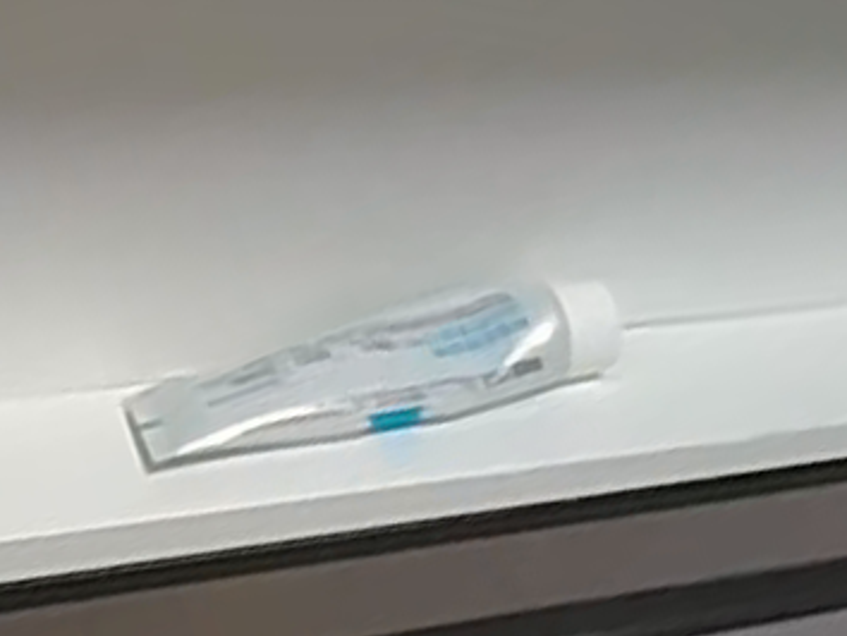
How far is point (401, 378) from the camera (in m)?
0.539
